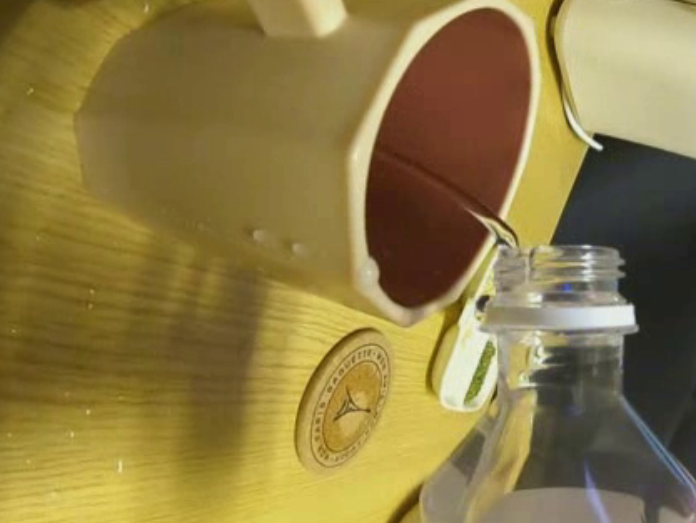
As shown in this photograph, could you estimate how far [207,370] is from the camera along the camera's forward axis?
0.694 ft

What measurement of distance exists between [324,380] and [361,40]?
214mm

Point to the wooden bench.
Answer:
(40,455)

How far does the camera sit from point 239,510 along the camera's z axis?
228 millimetres

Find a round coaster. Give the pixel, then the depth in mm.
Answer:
(344,401), 282 mm

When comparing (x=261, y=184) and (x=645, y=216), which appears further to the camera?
(x=645, y=216)

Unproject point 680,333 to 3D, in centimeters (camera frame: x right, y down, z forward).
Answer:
(41.8, 9.8, 59.7)

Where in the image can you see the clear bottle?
[559,522]

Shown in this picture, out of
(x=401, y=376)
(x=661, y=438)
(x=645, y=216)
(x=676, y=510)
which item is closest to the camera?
(x=676, y=510)

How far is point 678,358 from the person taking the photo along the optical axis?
0.590 m

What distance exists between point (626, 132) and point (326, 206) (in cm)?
51.9

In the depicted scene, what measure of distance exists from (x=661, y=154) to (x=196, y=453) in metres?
0.713

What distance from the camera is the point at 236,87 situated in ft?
0.301

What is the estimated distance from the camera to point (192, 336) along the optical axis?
0.204m

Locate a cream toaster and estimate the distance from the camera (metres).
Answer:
(661,54), 0.346 metres

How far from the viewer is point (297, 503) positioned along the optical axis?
0.267m

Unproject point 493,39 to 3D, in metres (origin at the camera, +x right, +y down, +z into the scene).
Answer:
(0.026, -0.057, 0.109)

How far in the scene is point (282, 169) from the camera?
84mm

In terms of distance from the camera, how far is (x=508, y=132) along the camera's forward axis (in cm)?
12.8

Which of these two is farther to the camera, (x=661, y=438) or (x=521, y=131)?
(x=661, y=438)

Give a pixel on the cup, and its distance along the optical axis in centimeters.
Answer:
(316, 137), 7.8 centimeters

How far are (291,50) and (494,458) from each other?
0.092 meters
